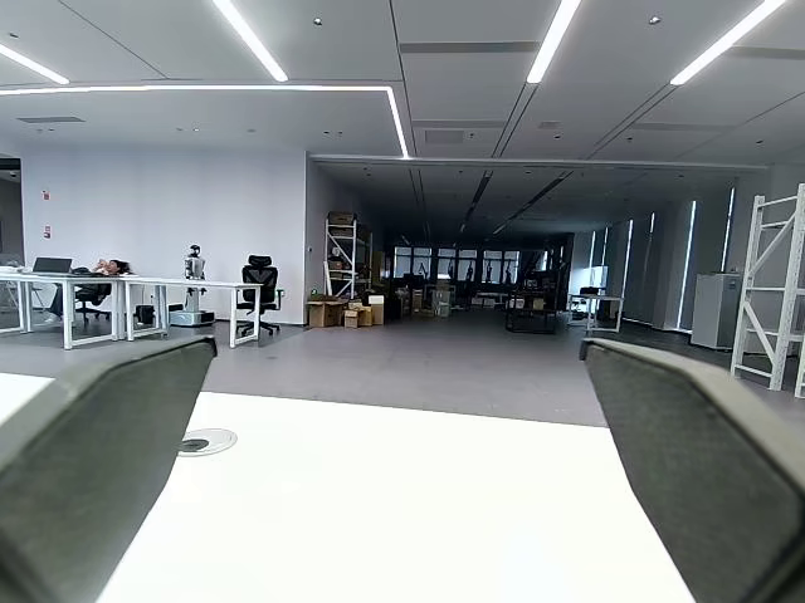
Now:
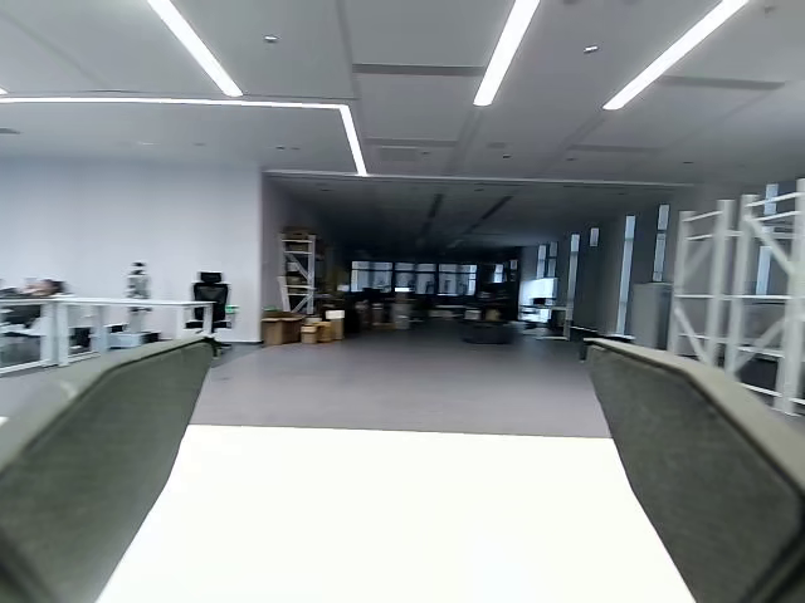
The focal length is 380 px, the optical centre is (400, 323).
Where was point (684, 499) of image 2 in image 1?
on the gripper
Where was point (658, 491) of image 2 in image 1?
on the gripper
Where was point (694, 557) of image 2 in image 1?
on the gripper
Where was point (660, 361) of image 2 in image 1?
on the gripper
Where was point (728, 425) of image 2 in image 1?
on the gripper
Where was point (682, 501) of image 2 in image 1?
on the gripper
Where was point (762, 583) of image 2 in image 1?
on the gripper
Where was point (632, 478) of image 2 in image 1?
on the gripper
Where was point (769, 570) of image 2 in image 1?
on the gripper
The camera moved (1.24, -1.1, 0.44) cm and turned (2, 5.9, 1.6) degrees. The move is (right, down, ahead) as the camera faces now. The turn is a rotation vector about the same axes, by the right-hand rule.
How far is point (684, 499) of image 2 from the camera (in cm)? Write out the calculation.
Same point in image 1: it moves with the camera, so can't triangulate
Estimated depth: about 6.6 cm
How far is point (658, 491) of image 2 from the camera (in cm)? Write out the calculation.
Same point in image 1: it moves with the camera, so can't triangulate
Estimated depth: about 7.4 cm
